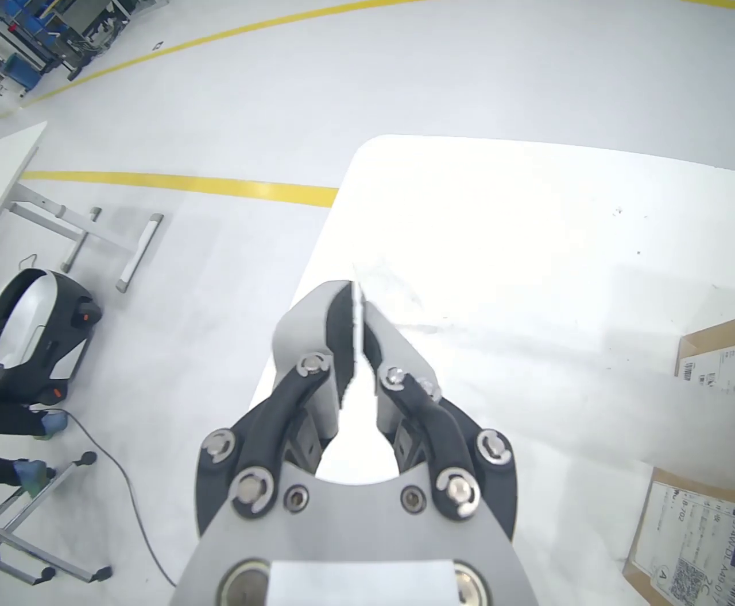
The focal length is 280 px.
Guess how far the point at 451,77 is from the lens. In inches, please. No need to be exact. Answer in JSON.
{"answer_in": 48}
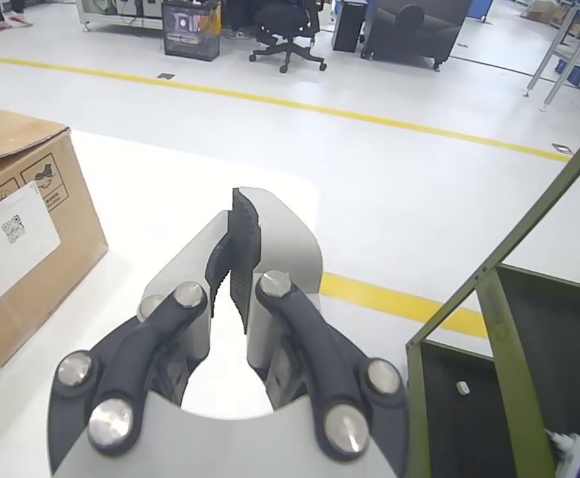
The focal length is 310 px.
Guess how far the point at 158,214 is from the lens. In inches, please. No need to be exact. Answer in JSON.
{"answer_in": 16}
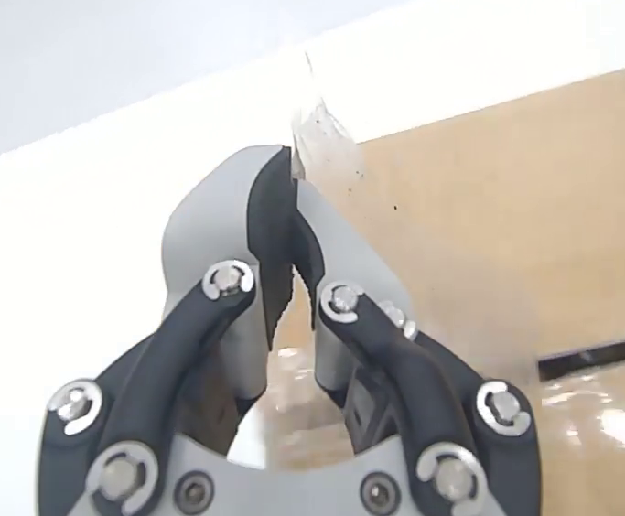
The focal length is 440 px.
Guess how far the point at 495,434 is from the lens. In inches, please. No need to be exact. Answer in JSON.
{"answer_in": 3}
